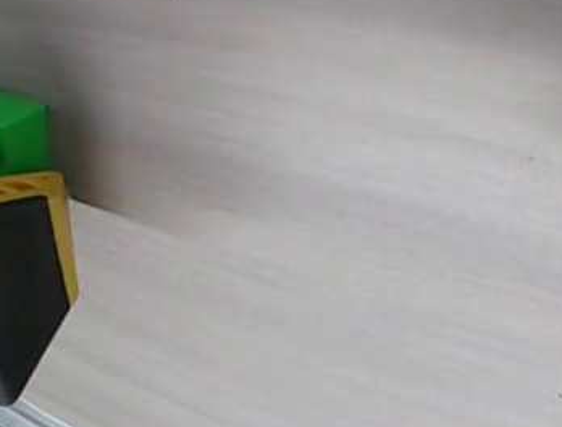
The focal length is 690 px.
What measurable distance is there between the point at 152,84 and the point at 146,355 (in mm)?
100

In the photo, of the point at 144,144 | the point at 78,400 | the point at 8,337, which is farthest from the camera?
the point at 78,400

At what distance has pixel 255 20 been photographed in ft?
0.51

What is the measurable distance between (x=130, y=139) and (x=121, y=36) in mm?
30

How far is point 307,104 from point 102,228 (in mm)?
89

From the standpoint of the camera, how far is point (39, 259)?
0.17 meters

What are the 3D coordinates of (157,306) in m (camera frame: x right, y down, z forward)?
(-0.040, 0.030, 0.217)

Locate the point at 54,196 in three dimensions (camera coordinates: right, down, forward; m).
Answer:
(-0.061, -0.004, 0.177)

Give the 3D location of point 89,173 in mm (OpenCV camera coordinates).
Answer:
(-59, -12, 205)

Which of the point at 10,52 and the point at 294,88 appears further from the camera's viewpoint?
the point at 10,52

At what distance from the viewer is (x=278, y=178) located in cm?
17.2

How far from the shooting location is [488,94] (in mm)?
137

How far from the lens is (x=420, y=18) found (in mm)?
136

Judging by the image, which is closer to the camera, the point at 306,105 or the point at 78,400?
the point at 306,105

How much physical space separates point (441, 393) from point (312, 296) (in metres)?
0.04

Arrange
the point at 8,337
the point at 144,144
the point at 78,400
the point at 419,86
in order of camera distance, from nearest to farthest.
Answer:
the point at 419,86 → the point at 8,337 → the point at 144,144 → the point at 78,400

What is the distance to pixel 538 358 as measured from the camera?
0.16m

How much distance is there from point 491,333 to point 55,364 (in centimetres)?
18.3

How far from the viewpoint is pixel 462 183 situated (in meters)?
0.15

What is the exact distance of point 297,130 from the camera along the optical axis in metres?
0.16

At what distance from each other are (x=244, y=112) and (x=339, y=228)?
3.7 cm

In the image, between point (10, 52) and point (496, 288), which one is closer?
point (496, 288)

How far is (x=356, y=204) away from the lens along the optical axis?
6.48 inches
